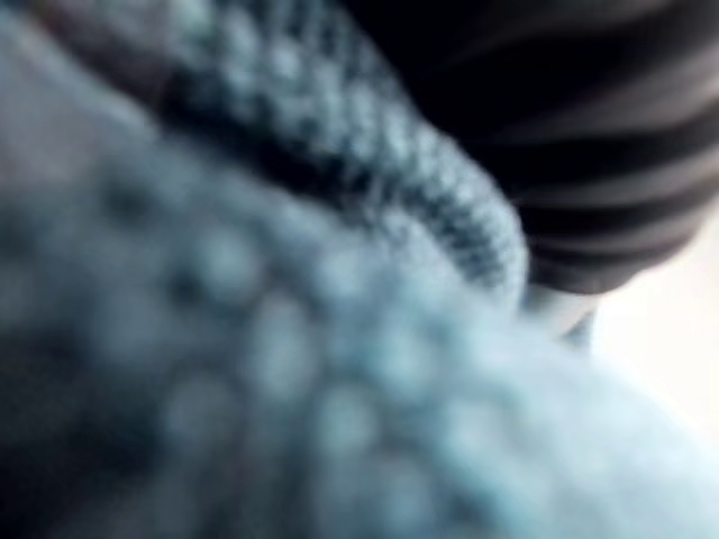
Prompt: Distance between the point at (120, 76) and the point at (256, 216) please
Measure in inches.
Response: 2.0

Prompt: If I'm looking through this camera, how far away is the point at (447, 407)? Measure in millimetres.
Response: 75

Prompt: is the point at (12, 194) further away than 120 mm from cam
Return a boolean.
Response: false

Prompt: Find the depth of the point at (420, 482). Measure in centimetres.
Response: 6.4

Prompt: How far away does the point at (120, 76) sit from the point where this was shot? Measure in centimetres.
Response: 8.8

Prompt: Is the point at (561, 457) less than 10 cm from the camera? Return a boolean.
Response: true

